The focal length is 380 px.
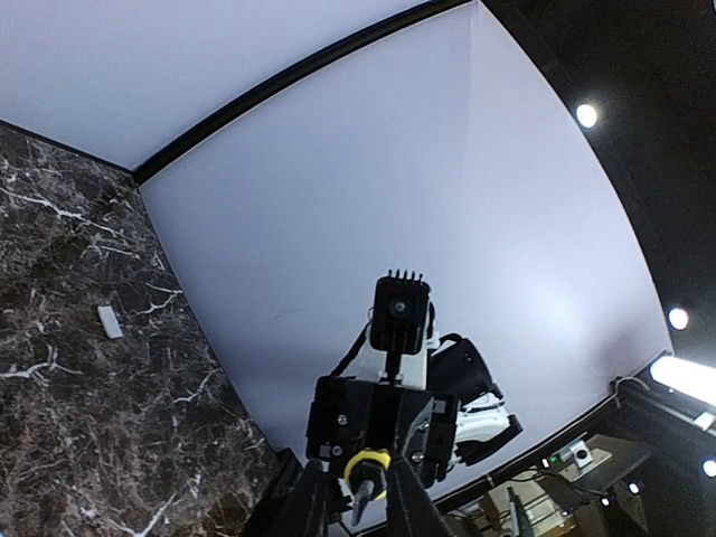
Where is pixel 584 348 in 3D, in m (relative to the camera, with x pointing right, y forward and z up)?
(0.519, 0.723, -0.172)

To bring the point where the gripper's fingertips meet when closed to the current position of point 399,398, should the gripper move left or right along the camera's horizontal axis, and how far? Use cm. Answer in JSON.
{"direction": "right", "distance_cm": 2.8}

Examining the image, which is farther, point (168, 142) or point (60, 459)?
point (168, 142)

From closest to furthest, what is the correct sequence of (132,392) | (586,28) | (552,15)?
(132,392), (586,28), (552,15)

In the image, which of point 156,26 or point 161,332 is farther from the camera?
point 161,332

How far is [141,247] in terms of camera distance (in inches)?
26.11

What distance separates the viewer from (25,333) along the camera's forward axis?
319mm

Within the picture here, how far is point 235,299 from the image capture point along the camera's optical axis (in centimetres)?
80.4

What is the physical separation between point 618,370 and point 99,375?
3.241 feet

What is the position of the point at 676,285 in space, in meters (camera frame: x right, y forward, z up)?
(2.133, 1.862, -0.102)

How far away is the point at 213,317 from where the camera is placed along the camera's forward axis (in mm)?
803

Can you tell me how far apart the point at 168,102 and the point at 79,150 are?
0.20m

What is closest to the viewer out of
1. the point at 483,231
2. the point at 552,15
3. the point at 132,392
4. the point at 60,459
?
the point at 60,459

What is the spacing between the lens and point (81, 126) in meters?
0.55

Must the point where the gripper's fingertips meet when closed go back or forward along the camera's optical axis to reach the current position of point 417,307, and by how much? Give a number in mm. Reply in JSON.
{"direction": "forward", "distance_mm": 153}

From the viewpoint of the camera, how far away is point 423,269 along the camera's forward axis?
769 millimetres

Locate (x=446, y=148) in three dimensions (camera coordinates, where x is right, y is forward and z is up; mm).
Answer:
(210, 772, 259)

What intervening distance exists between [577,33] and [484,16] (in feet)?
5.81

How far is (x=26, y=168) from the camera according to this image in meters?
0.42

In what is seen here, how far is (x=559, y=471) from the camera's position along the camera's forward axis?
705 mm

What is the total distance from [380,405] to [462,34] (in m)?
0.89

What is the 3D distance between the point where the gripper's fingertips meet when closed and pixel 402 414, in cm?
12.3

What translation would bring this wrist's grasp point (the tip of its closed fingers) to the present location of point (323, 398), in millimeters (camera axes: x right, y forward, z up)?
(-19, 157, -33)

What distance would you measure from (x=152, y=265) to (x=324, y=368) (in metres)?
0.41

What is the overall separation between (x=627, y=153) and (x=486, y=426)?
92.25 inches

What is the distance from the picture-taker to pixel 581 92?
80.32 inches

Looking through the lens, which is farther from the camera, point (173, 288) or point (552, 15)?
point (552, 15)
